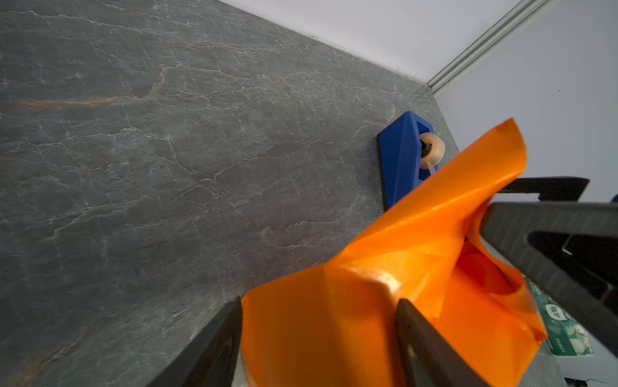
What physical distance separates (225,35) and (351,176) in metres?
0.240

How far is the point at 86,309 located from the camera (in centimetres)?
13.9

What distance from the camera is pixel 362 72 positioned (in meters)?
0.434

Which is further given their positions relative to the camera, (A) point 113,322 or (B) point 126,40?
(B) point 126,40

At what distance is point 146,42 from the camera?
0.734 ft

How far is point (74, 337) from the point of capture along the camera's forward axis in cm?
13.2

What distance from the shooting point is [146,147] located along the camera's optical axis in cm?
18.9

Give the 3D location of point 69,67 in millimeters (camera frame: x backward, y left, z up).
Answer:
(-182, 204, 96)

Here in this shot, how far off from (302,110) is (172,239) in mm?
216

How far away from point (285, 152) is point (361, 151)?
0.133 meters

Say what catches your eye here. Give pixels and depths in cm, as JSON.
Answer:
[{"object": "tape dispenser", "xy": [399, 158], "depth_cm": 31.6}]

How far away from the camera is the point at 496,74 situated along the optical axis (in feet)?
1.758

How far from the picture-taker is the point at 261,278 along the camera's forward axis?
198 millimetres

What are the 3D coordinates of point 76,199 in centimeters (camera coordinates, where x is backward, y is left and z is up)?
(-15.4, 16.8, -0.6)

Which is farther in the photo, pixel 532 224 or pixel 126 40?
pixel 126 40

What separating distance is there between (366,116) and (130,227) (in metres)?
0.352

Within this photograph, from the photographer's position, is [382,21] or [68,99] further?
[382,21]

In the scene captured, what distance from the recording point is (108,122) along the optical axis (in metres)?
0.182
